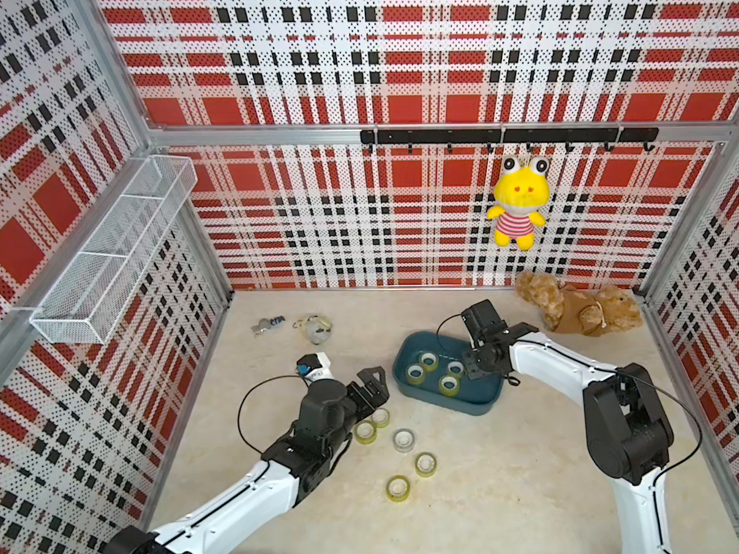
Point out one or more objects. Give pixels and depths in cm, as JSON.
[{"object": "clear tape roll", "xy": [403, 439], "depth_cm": 95.3}, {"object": "yellow tape roll", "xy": [397, 489], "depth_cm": 89.0}, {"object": "small metal blue keychain", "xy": [264, 325], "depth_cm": 114.5}, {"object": "brown plush bear toy", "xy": [562, 310], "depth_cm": 107.9}]
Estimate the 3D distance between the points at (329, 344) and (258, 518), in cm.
61.1
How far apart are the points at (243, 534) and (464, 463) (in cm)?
50.6
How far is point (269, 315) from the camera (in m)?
1.194
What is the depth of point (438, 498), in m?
0.881
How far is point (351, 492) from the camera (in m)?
0.892
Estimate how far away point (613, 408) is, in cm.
56.0
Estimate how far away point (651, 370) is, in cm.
57.9
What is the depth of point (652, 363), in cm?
109.7
